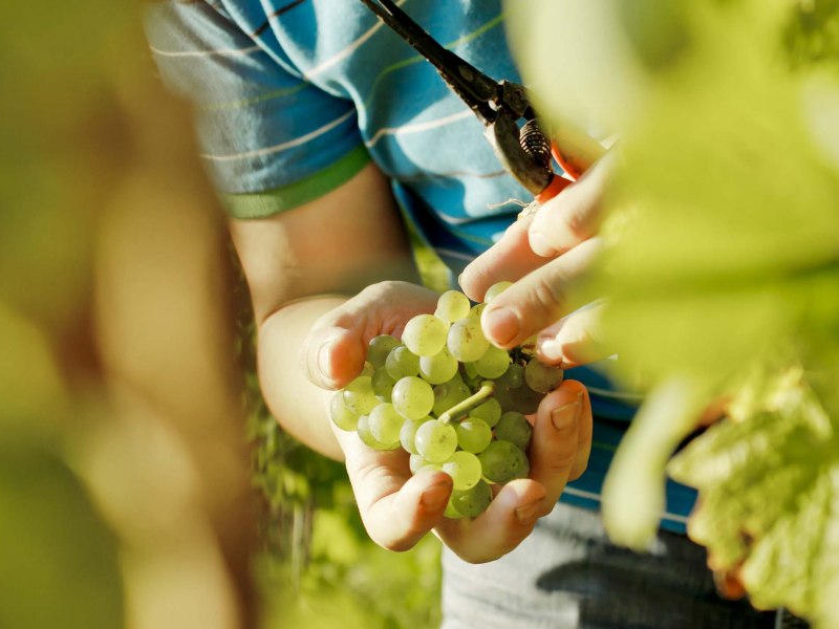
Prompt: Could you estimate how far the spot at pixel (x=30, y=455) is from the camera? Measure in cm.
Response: 54.1

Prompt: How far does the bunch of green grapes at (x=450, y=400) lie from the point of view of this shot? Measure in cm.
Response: 52.9

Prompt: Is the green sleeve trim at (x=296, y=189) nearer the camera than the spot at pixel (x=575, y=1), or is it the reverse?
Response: spot at pixel (x=575, y=1)

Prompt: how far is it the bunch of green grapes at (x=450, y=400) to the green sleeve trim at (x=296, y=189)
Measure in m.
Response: 0.272

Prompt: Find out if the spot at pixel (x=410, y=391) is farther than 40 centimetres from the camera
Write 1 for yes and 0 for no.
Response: 1

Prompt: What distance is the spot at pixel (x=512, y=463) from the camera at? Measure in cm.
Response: 53.5

